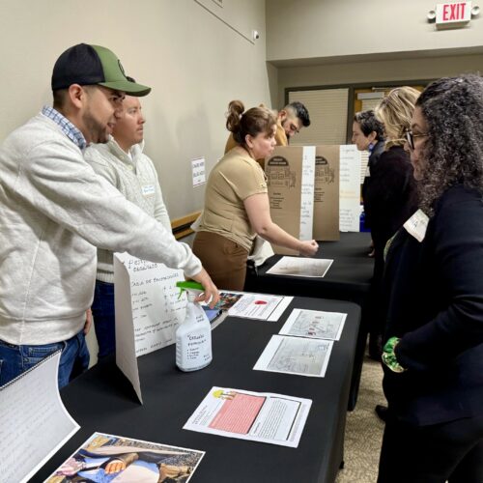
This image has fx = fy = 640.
**Looking at the picture, what's the actual width of the spray bottle, in feet?**
0.3

**Is the name badge @ 417,225's width bigger than 0.6 ft?**
No

**Let me know the length of the black baseball cap @ 93,71. [feet]**
0.9

**Tell me how long the spray bottle is, end to end. [feet]**
0.8

**Find the depth of the white poster paper @ 143,311. [feet]**
6.3

**Estimate the true distance between the name badge @ 417,225 and the black baseball cap @ 93,71. [feet]**
3.3

